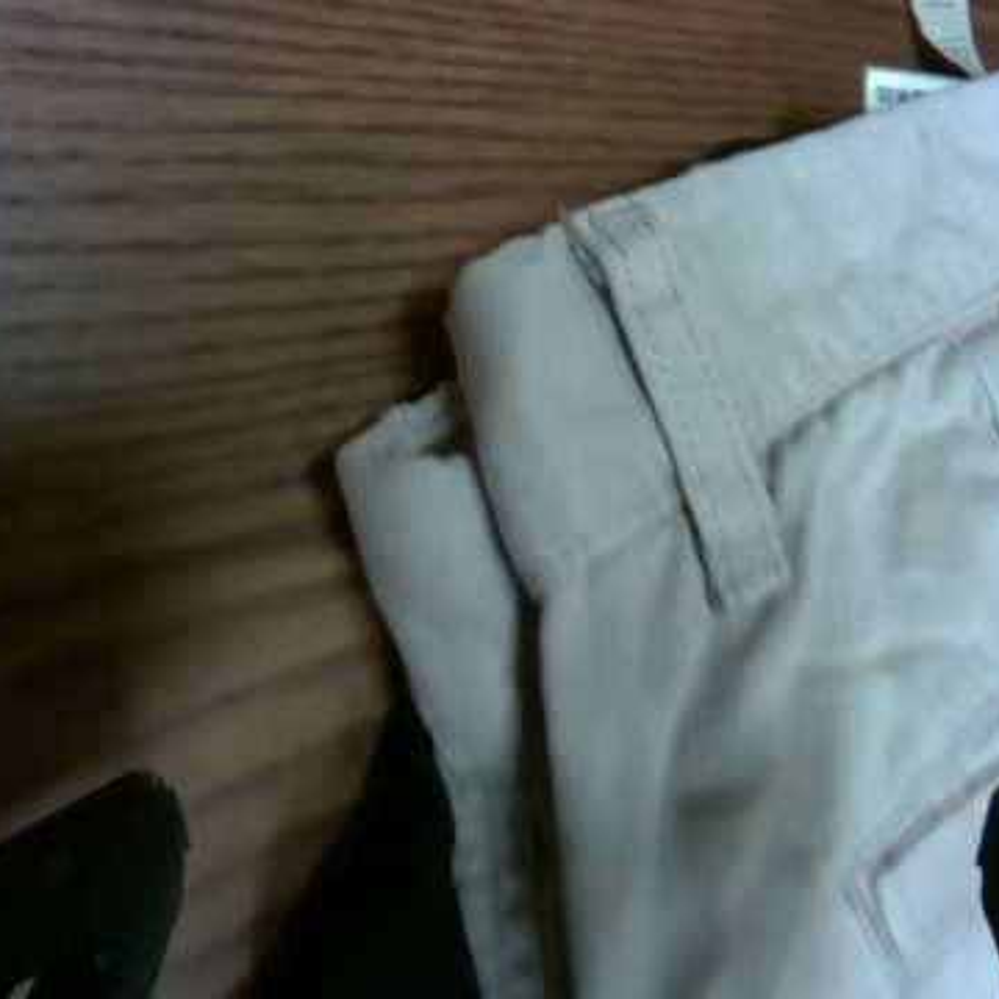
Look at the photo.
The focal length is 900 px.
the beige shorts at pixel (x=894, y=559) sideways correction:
Right by 5 centimeters.
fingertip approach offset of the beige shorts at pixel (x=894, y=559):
5 centimeters.
